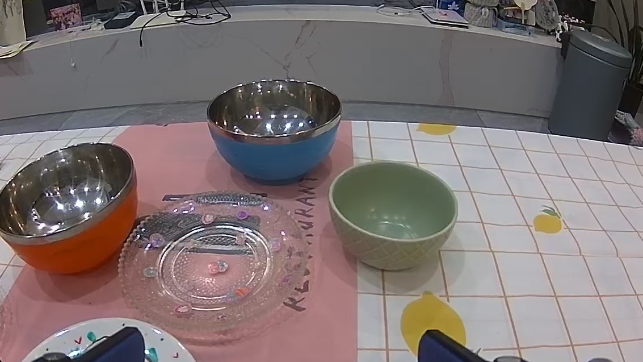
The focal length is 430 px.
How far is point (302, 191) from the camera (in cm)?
40.7
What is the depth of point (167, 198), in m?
0.406
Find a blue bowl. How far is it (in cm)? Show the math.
Pixel: (278, 141)
Opposite edges: (210, 132), (336, 132)
Span in pixels = 336 − 210 = 126 px
Physical span ≈ 11.2 cm
Depth = focal length × physical span / span in pixels = 430 × 11.2 / 126 = 38.2 cm
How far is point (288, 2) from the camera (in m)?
1.489
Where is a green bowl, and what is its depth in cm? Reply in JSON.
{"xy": [391, 213], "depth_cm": 35.2}
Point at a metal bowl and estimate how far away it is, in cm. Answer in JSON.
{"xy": [63, 213], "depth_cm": 34.5}
